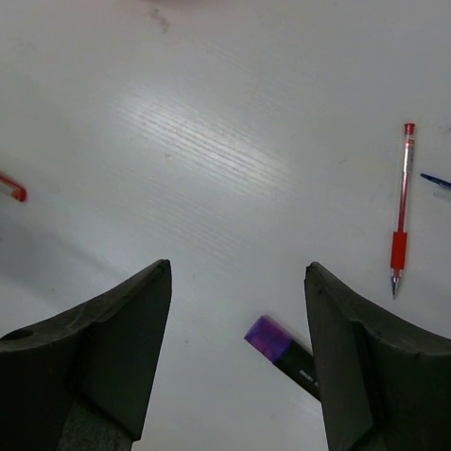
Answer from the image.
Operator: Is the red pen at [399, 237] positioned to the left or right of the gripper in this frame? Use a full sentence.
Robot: Relative to the gripper, the red pen at [399, 237] is on the right.
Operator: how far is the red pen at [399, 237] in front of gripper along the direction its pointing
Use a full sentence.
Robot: Looking down the gripper's axis, the fingertips are behind the red pen at [399, 237] by 0.095 m.
